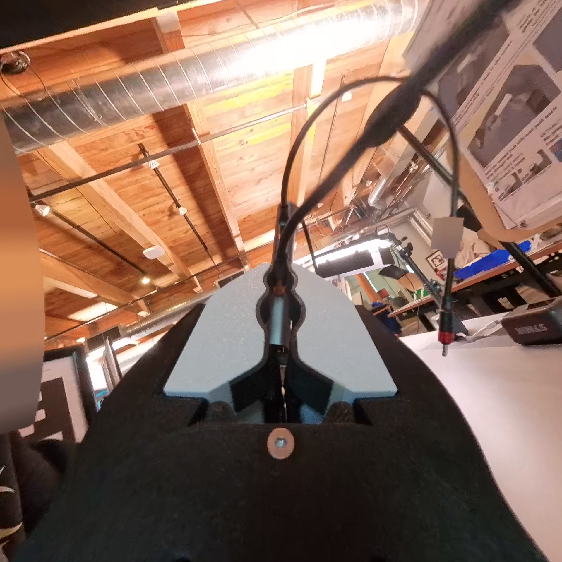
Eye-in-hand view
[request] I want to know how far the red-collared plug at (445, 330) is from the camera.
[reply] around 10.3 in
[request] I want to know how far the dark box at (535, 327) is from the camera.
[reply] around 13.4 in
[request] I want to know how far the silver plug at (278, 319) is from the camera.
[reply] around 4.8 in
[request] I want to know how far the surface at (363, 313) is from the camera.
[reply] around 3.6 in
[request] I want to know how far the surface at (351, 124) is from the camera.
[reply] around 142.8 in
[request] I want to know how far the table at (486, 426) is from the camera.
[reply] around 9.5 in
